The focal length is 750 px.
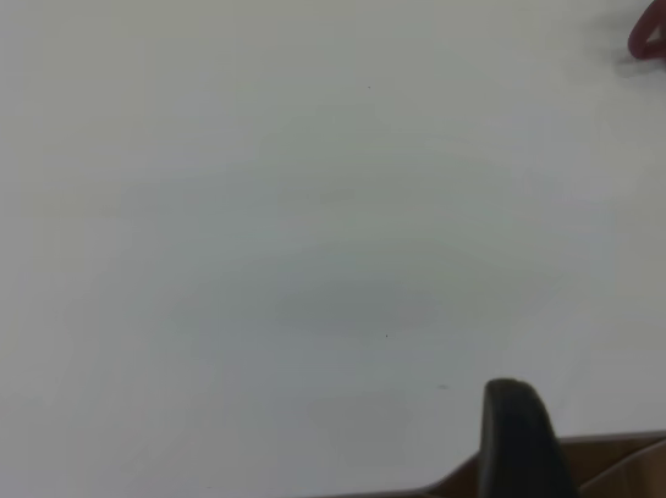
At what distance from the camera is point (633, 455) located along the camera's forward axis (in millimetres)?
1285

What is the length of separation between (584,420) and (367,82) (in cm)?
29.8

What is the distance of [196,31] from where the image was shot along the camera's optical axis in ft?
2.018

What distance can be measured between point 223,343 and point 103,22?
30.1 centimetres

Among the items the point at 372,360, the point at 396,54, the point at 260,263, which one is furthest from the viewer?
the point at 396,54

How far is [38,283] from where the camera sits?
1.697ft

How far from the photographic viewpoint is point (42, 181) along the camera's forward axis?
55.5 cm

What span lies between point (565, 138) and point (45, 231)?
37.9 centimetres

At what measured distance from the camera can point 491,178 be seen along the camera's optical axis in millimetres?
540

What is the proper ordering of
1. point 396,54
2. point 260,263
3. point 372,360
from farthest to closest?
1. point 396,54
2. point 260,263
3. point 372,360

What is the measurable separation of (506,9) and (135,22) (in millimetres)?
302

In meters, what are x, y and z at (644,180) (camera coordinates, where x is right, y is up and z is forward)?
(0.224, 0.050, 0.534)

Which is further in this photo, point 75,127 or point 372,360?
point 75,127

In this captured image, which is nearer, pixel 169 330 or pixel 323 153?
pixel 169 330

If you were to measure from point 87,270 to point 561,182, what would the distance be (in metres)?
0.338

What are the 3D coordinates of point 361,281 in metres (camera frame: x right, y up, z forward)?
(0.019, -0.022, 0.507)

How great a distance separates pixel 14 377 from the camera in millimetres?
488

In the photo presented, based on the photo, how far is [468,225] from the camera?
52.3 cm

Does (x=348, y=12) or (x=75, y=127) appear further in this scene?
(x=348, y=12)

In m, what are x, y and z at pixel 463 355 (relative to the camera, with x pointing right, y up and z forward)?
(0.085, -0.069, 0.480)

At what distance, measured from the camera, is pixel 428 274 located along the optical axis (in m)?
0.508

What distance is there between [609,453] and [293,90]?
994 millimetres

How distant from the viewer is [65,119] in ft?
1.902
